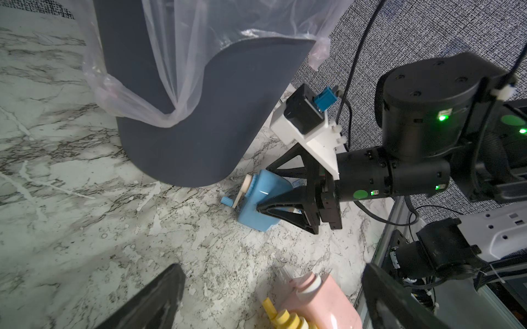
(1) What's the horizontal offset of the grey bin at pixel (199,128) from the tool tip in this view?
a. right by 0.072 meters
b. left by 0.072 meters
Solution: b
(2) Given the gripper's current pointing direction, how far ahead of the fingertips is the grey bin at pixel (199,128)?
a. 0.124 meters
b. 0.068 meters
Solution: a
(3) In the gripper frame, where vertically is the grey bin at pixel (199,128) compared with the gripper's line of pointing?
a. down by 0.037 meters
b. up by 0.037 meters
Solution: b
